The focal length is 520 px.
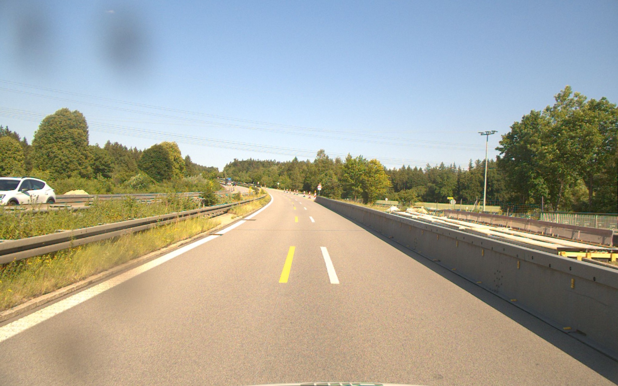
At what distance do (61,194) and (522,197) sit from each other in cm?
6195

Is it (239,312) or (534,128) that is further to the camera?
(534,128)

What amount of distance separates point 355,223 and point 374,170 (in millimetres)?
50971

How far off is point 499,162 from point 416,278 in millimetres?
66375

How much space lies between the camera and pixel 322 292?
25.9ft

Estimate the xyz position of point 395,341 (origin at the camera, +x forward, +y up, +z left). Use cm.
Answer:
(536, -149, -84)

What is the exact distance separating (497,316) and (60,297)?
590 centimetres

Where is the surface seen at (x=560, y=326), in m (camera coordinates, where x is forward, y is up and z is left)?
(5.99, -1.50, -2.84)

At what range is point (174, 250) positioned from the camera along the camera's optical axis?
1344 cm

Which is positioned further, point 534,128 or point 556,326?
point 534,128

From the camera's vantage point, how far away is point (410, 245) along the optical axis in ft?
48.5

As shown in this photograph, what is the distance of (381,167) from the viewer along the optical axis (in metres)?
76.2

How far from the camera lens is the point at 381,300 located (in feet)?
24.3

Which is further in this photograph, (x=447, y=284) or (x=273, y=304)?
(x=447, y=284)

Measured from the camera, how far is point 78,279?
813 centimetres

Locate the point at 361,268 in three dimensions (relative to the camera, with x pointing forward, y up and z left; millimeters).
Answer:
(10573, -1525, -977)

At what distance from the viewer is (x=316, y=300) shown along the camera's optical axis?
734 centimetres

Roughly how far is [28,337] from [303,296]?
3580mm

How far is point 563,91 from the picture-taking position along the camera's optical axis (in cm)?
6109

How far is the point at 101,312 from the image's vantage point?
6594 mm

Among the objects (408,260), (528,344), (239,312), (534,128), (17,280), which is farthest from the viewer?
(534,128)

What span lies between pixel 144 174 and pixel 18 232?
6459 centimetres

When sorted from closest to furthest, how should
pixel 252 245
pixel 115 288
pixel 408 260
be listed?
pixel 115 288
pixel 408 260
pixel 252 245
